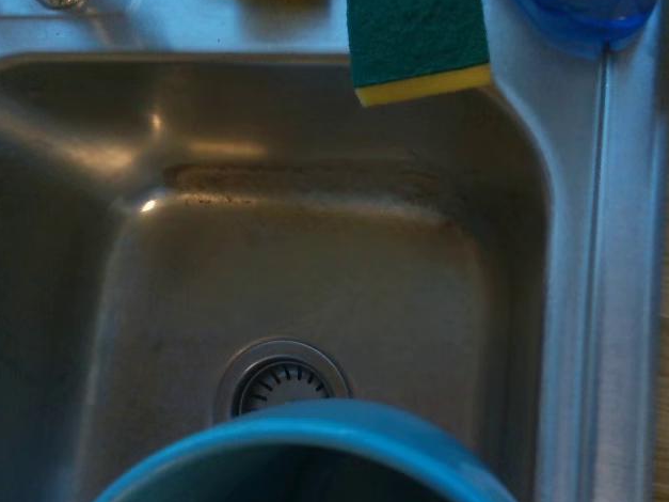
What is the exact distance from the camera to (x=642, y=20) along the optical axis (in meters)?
0.328

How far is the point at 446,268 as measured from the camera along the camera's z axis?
0.468 m

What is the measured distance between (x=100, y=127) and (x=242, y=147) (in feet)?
0.331

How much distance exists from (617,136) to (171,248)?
1.128ft

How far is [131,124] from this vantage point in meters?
0.464

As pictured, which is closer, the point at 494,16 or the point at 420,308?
the point at 494,16

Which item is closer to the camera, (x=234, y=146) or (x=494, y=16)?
(x=494, y=16)

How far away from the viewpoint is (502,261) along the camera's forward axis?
1.448 feet

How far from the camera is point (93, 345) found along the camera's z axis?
1.663ft

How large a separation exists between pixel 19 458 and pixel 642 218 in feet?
1.440

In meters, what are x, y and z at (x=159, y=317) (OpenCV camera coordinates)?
(-0.140, 0.053, 0.515)

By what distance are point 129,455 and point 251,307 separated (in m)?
0.148

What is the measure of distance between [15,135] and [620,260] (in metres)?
0.384

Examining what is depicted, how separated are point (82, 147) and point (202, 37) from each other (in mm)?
160

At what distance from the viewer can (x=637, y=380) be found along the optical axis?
29.9 cm

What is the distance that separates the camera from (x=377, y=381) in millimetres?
466

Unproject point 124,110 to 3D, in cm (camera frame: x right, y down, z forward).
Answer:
(-14.5, -9.7, 44.6)

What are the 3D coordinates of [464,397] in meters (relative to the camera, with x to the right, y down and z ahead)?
(0.091, 0.103, 0.449)

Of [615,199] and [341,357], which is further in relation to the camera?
[341,357]

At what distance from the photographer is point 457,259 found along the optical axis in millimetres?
468

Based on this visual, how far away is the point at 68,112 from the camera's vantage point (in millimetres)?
446
